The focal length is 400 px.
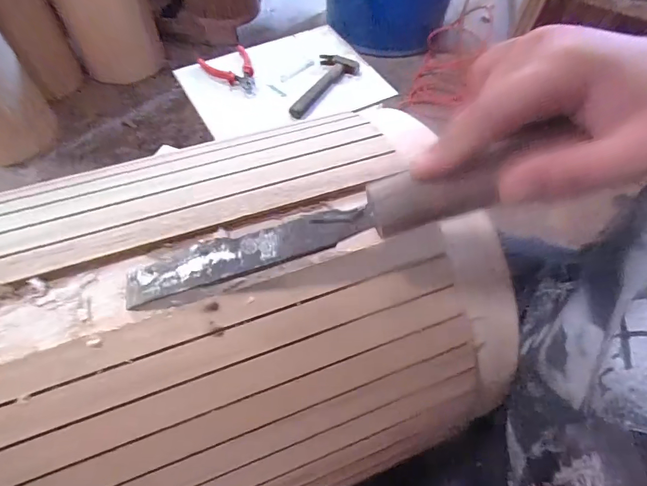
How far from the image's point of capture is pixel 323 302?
0.765 ft

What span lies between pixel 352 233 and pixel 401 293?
0.184 feet

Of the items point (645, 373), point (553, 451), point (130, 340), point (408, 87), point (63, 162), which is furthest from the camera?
point (408, 87)

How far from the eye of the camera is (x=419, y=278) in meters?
0.246

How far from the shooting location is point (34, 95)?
1308 millimetres

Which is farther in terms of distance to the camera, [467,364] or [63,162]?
[63,162]

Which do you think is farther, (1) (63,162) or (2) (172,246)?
(1) (63,162)

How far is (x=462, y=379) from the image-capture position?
263 millimetres

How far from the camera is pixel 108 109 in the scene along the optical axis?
149.1 centimetres

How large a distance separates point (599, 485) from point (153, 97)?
1724 millimetres

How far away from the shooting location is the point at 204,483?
223mm

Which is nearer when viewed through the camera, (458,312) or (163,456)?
(163,456)

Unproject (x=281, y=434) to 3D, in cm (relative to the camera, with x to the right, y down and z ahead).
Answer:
(-2.5, 11.1, 23.1)

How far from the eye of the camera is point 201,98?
803mm

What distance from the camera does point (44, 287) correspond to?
0.219 meters

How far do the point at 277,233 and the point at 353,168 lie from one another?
0.266 feet

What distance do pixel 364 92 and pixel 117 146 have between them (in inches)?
37.90

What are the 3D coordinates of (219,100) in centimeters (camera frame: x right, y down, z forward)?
(-21.0, -28.7, 80.3)

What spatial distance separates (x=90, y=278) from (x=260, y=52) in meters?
0.796

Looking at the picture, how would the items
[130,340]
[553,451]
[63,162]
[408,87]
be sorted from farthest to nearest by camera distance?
[408,87], [63,162], [553,451], [130,340]

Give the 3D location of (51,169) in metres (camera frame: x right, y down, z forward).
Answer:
(-0.933, -0.253, 1.366)

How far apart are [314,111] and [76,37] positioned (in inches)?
56.17

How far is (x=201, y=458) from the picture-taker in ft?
0.717
